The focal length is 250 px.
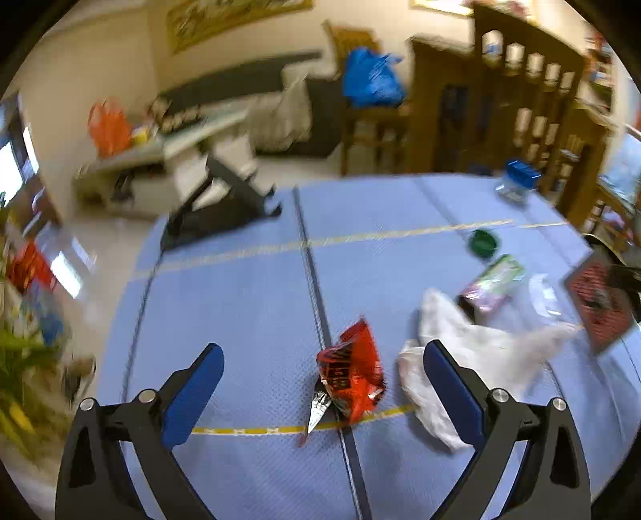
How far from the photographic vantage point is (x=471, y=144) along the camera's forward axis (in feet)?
1.988

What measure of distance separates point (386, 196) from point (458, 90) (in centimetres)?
67.7

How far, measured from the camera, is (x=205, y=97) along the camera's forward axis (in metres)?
1.883

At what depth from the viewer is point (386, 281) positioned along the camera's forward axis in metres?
0.195

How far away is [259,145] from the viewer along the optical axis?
59.82 inches

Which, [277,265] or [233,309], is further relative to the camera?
[277,265]

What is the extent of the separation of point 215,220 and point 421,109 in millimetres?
738

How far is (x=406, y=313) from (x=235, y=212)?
0.709 feet

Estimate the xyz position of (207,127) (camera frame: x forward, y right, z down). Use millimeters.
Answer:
(924, -545, -710)

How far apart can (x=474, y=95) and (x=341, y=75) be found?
26.88 inches

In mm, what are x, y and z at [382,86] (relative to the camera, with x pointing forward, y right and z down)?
(942, 305, -957)

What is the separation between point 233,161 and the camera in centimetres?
119.6

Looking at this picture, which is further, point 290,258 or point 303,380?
point 290,258

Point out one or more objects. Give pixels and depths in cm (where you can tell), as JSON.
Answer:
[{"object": "white crumpled plastic bag", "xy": [473, 352], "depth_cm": 13.6}, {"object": "flat pink-and-red card pack", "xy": [599, 304]}, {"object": "crumpled red snack wrapper", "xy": [353, 380], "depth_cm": 11.6}, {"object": "black stand", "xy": [220, 208], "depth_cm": 27.9}]

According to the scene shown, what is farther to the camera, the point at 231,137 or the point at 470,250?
the point at 231,137

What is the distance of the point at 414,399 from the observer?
12.4 centimetres

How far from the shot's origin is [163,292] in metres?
0.202

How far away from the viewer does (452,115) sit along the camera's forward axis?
0.660 meters
